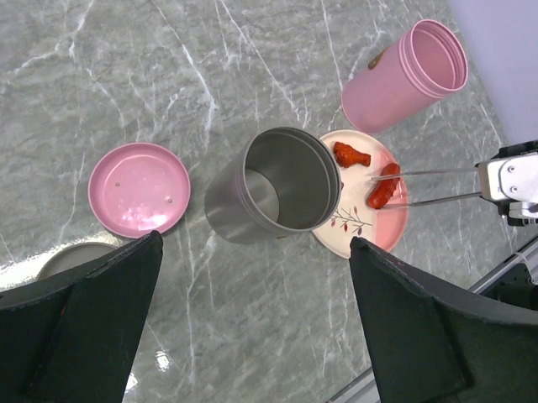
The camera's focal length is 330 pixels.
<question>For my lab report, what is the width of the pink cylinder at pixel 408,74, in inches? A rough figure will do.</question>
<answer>Probably around 4 in.</answer>
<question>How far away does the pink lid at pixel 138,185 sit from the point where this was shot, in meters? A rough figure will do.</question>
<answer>0.40 m.</answer>
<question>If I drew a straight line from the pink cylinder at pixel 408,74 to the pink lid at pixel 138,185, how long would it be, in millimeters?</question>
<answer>About 375 mm.</answer>
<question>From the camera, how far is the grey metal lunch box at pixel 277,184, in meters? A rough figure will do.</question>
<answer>It's about 0.45 m away.</answer>
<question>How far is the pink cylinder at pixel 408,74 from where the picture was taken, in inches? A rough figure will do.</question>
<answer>The depth is 17 in.</answer>
